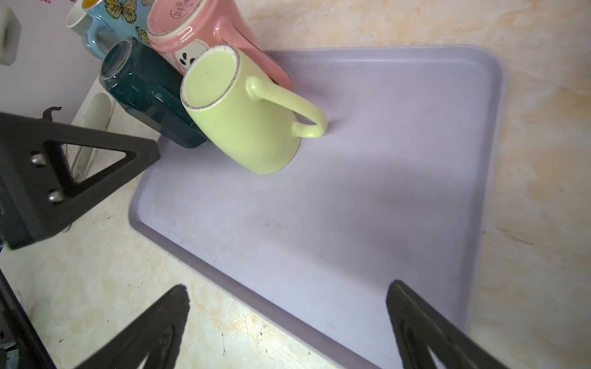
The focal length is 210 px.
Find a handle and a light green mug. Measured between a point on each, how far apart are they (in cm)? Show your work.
Handle: pixel (261, 90), depth ≈ 15.3 cm
Light green mug: pixel (235, 103), depth ≈ 15.3 cm
Gap in the image plane ≈ 2.2 cm
Depth gap = 15.3 − 15.3 = 0.0 cm
Distance = √(gap in the image plane² + depth gap²) = √(2.2² + 0.0²) = 2.2 cm
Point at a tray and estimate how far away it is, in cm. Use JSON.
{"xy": [304, 237], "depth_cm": 20.1}
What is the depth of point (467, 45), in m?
0.189
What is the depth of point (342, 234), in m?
0.189
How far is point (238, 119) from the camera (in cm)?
16.2
